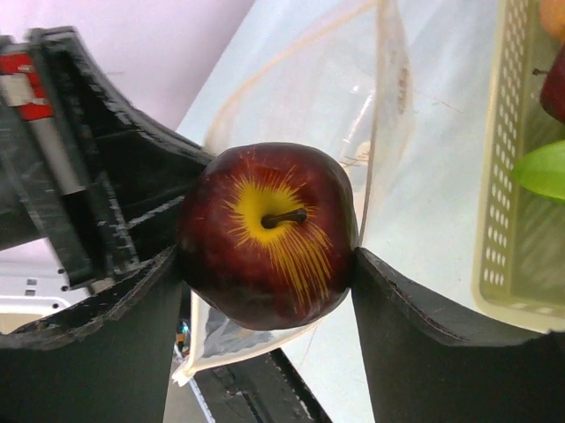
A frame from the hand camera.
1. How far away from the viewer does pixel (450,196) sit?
13.9 inches
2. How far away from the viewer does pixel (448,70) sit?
15.0 inches
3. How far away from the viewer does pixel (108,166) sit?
5.9 inches
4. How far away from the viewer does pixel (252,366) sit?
17.4 inches
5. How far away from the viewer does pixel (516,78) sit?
12.0 inches
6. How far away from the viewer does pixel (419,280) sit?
13.9 inches
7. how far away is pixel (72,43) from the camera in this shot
4.9 inches
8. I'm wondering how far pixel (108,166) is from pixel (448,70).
13.8 inches
